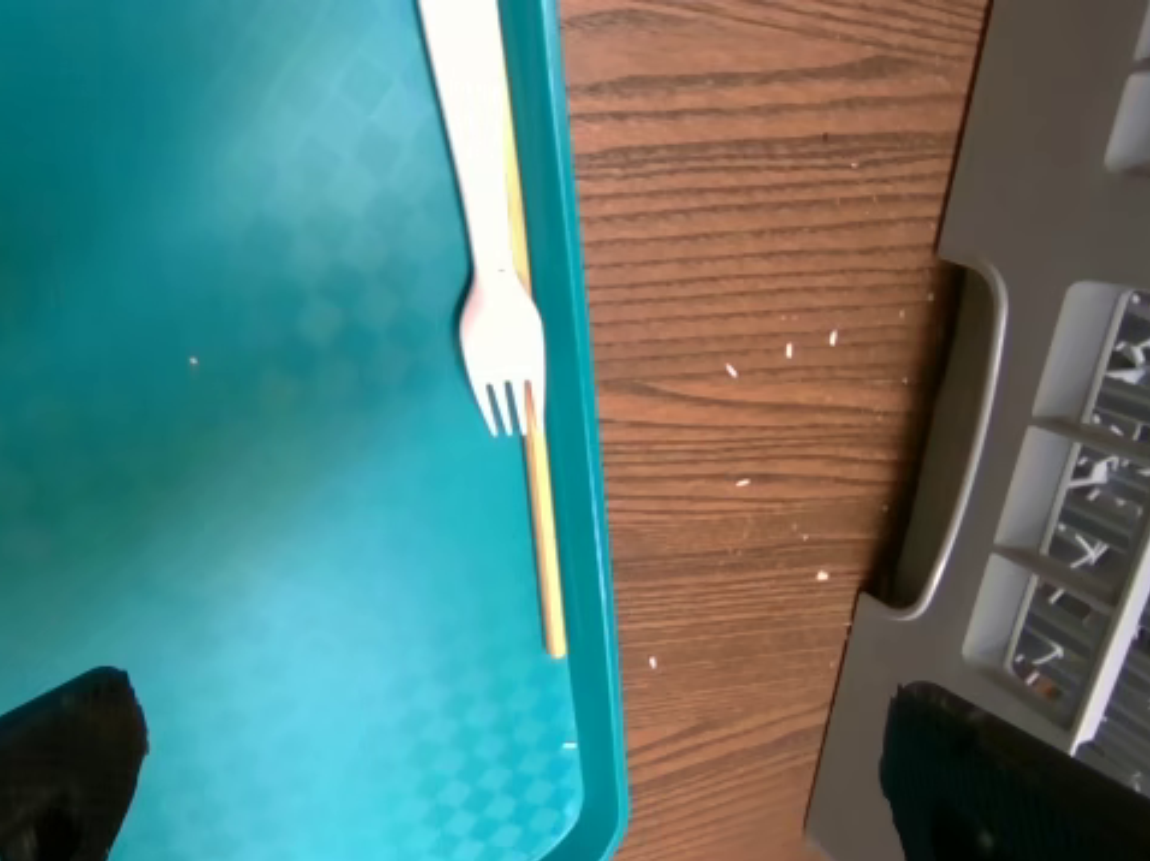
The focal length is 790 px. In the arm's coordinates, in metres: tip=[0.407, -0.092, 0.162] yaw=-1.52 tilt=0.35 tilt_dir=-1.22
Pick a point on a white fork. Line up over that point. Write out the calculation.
White fork: pixel (499, 323)
Spot straight below the gripper: (336, 367)
Offset right in the picture ≈ 0.049 m
Offset up in the picture ≈ 0.014 m
Picture right, in the arm's axes = (cos(yaw), sin(yaw)) = (cos(-1.52), sin(-1.52)) = (0.051, -0.999)
Picture up, in the arm's axes = (-sin(yaw), cos(yaw)) = (0.999, 0.051)
Move = offset right × picture right + offset up × picture up = 0.049 × (0.051, -0.999) + 0.014 × (0.999, 0.051) = (0.016, -0.048) m
Goal = tip + move = (0.407, -0.092) + (0.016, -0.048) = (0.423, -0.140) m
Distance to move = √(0.016² + (-0.048)²) = 0.051 m
Lined up before the move (within 0.02 m)? 0.051 ≥ 0.02, so no
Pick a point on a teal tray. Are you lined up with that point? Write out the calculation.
Teal tray: pixel (119, 448)
Spot straight below the gripper: (336, 367)
Offset right in the picture ≈ -0.064 m
Offset up in the picture ≈ -0.019 m
Picture right, in the arm's axes = (cos(yaw), sin(yaw)) = (cos(-1.52), sin(-1.52)) = (0.051, -0.999)
Picture up, in the arm's axes = (-sin(yaw), cos(yaw)) = (0.999, 0.051)
Move = offset right × picture right + offset up × picture up = -0.064 × (0.051, -0.999) + (-0.019) × (0.999, 0.051) = (-0.022, 0.063) m
Goal = tip + move = (0.407, -0.092) + (-0.022, 0.063) = (0.385, -0.029) m
Distance to move = √((-0.022)² + 0.063²) = 0.067 m
Lined up (within 0.02 m)? 0.067 ≥ 0.02, so no
